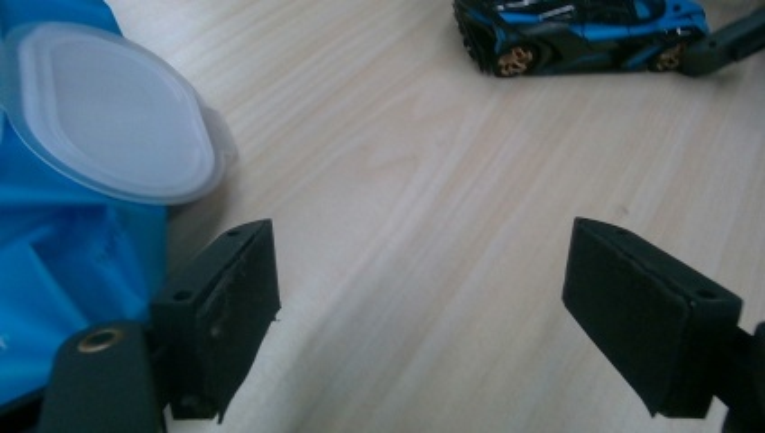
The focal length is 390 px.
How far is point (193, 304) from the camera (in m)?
0.06
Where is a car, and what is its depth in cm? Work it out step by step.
Pixel: (527, 36)
Edge pixels: (464, 38), (700, 38)
Span in pixels = 700 − 464 = 236 px
True span ≈ 12.2 cm
Distance from the camera = focal length × true span / span in pixels = 390 × 12.2 / 236 = 20.2 cm
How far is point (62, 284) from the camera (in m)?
0.10
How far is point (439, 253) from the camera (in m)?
0.16
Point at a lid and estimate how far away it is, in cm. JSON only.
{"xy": [107, 112], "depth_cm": 13.7}
